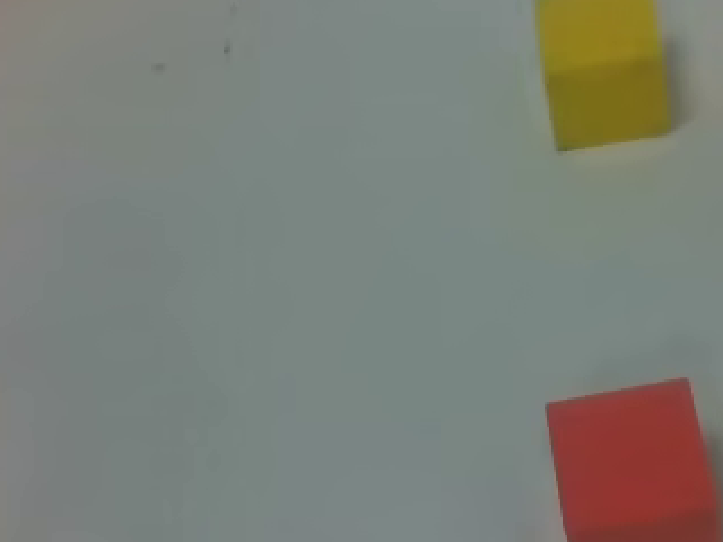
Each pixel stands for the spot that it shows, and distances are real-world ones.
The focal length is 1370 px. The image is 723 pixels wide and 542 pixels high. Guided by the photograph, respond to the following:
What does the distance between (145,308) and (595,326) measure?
0.508 feet

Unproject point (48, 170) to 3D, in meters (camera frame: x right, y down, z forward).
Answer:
(-0.118, -0.038, 0.534)

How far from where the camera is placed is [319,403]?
43.9 cm

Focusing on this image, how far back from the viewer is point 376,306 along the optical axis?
461 millimetres

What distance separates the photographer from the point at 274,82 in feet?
1.781

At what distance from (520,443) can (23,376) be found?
0.562 ft

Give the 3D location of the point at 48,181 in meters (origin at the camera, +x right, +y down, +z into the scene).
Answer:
(-0.117, -0.033, 0.529)

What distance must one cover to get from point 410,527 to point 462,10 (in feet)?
0.764

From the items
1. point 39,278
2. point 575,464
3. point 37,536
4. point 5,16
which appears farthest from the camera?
point 5,16

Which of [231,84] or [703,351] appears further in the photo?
[231,84]

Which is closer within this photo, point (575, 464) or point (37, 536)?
point (575, 464)

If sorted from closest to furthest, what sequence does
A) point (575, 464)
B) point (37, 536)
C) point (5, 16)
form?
point (575, 464), point (37, 536), point (5, 16)

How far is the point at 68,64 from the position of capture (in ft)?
1.880

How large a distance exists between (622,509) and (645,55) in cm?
16.7

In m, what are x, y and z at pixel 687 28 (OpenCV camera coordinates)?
(0.123, -0.092, 0.519)

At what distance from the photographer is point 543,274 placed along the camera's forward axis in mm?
456

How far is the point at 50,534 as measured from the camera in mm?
427

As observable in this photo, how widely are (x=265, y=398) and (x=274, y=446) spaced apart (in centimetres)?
1.9

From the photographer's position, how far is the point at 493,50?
0.532m

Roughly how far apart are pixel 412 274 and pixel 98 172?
13.6 centimetres

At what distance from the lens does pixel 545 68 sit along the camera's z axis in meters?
0.459

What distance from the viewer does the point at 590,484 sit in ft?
1.186

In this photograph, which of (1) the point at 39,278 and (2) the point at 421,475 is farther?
(1) the point at 39,278
